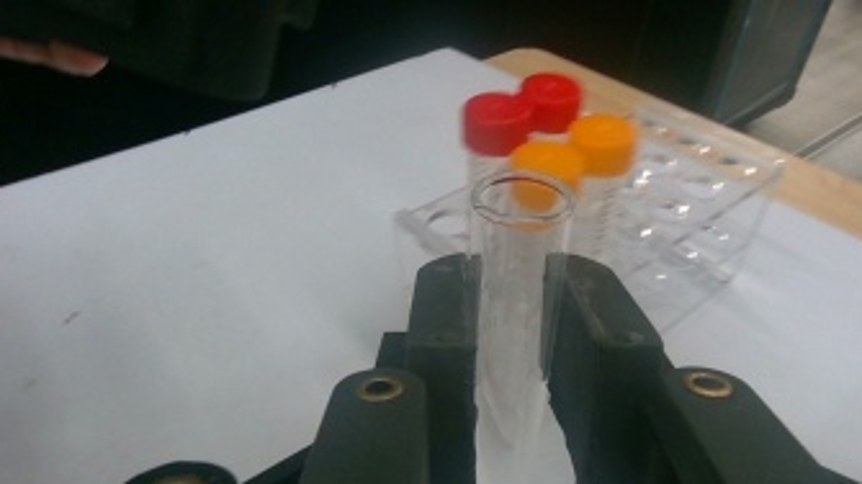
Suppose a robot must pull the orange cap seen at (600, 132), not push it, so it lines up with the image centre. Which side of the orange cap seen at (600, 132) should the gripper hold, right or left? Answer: left
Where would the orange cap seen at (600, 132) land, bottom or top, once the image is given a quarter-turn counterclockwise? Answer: top
